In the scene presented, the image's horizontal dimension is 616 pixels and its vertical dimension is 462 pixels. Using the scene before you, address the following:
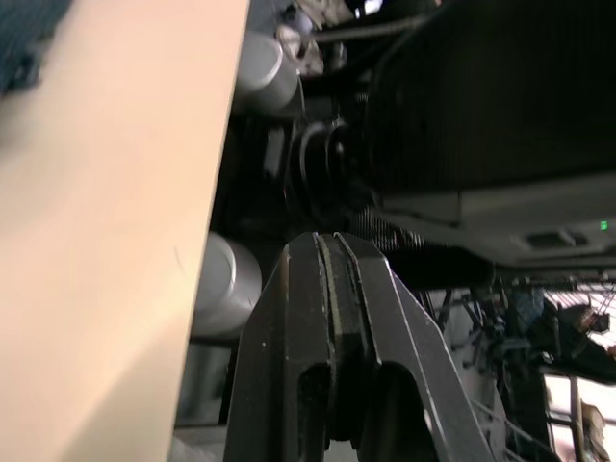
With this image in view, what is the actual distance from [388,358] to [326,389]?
0.011m

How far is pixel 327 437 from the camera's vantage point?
0.061m

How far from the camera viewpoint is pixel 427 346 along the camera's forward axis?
0.062 metres

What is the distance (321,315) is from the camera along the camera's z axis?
0.065 metres

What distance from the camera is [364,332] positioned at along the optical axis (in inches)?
2.50

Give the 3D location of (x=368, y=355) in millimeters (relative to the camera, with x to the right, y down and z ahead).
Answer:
(10, 20, 61)

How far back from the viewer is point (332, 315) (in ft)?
0.215

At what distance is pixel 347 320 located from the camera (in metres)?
0.065

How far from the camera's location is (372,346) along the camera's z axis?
0.200ft

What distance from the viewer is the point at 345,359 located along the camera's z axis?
0.062m

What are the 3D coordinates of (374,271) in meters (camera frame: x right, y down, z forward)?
(0.013, 0.008, 0.072)

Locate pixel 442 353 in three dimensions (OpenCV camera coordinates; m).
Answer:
(0.022, 0.020, 0.062)

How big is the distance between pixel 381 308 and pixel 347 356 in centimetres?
1.0

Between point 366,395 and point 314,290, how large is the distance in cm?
1.9

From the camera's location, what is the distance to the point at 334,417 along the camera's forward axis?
0.061m
